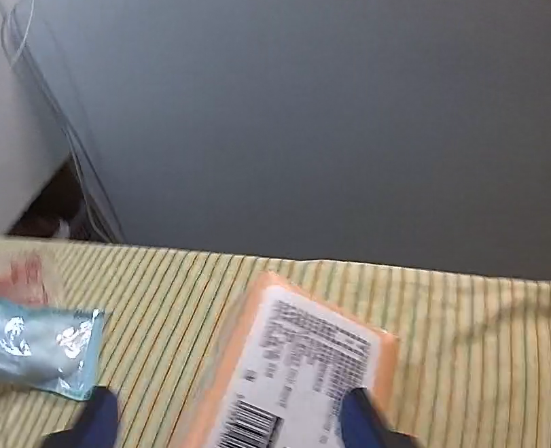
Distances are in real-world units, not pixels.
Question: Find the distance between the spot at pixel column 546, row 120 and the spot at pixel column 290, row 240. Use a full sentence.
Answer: The distance from the spot at pixel column 546, row 120 to the spot at pixel column 290, row 240 is 0.509 m.

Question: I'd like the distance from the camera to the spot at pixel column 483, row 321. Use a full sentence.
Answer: The camera is separated from the spot at pixel column 483, row 321 by 0.241 m.

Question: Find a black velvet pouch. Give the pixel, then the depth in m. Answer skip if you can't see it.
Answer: skip

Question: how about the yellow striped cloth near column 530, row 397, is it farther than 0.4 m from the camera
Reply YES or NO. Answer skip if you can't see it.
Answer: NO

